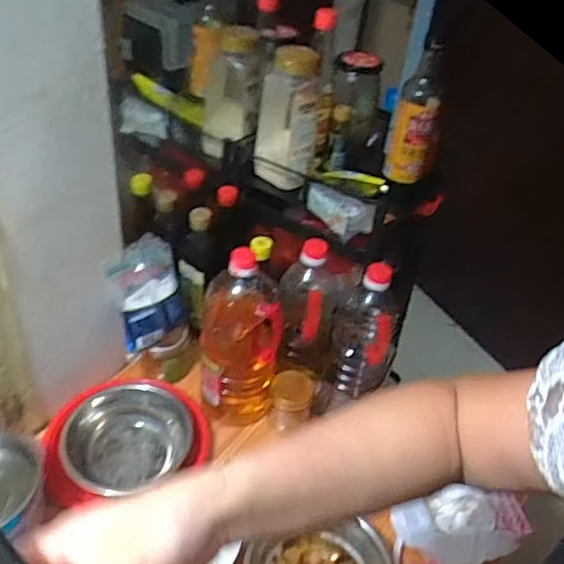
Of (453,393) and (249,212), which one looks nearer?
(453,393)

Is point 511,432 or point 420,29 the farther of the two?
point 420,29

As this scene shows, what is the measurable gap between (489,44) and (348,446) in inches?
28.03

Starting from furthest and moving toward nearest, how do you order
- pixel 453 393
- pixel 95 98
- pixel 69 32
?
1. pixel 95 98
2. pixel 69 32
3. pixel 453 393

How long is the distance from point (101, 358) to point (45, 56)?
0.408 meters

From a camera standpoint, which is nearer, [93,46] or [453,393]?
[453,393]

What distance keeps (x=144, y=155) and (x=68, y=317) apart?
1.184ft

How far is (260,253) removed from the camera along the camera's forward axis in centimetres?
82.1

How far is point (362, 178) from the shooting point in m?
0.784

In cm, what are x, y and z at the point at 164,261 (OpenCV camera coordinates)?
(-17.2, -3.0, 84.3)

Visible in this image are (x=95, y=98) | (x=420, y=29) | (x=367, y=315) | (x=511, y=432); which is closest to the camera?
(x=511, y=432)

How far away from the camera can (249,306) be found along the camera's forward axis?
2.536 feet

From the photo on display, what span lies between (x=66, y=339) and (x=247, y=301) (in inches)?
9.60

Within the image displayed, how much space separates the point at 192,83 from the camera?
3.767ft

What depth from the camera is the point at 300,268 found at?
0.789m

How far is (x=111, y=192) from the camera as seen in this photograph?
0.737 meters

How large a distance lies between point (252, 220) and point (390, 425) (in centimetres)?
55.8

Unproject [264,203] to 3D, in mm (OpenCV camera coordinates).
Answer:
(-27, -121, 887)

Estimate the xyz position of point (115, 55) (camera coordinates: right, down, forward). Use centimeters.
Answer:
(-55.0, -74.8, 189.6)

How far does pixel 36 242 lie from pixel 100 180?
109 mm

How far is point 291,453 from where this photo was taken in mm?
342

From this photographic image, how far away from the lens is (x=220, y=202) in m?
0.859

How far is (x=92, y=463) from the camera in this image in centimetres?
78.2
